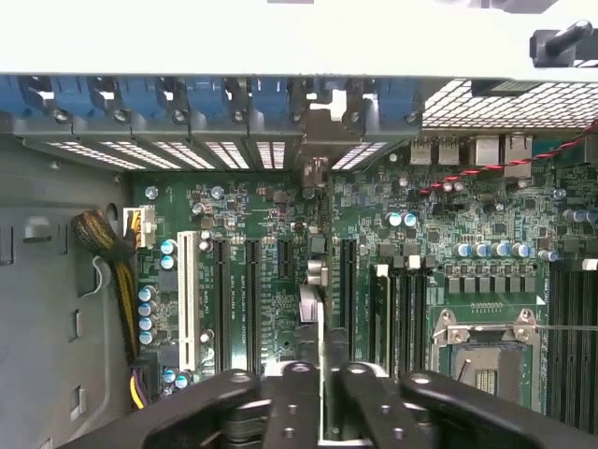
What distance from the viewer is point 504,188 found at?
24.6 cm

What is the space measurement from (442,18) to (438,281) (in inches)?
7.38

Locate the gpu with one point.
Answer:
[315,308]

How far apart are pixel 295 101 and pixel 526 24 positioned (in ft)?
0.227

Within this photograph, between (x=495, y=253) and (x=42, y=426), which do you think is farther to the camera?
(x=495, y=253)

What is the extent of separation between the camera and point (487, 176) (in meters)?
0.229

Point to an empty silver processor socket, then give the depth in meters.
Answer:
[487, 348], 0.246 meters

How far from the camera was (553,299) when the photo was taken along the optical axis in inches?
9.72

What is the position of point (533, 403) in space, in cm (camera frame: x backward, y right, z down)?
(-25.1, 16.3, 12.0)

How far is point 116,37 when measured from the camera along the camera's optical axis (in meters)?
0.084

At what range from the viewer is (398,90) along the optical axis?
0.117m

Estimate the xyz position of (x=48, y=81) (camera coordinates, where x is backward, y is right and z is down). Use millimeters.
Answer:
(-116, -80, -47)

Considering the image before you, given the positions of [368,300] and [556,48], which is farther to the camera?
[368,300]

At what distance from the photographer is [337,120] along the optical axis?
5.24 inches

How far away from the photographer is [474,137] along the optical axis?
219mm

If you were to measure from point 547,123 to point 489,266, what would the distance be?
97 millimetres

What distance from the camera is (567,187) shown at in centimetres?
24.9

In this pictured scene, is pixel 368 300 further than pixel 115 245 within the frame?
Yes

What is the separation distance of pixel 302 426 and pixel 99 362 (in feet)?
0.559
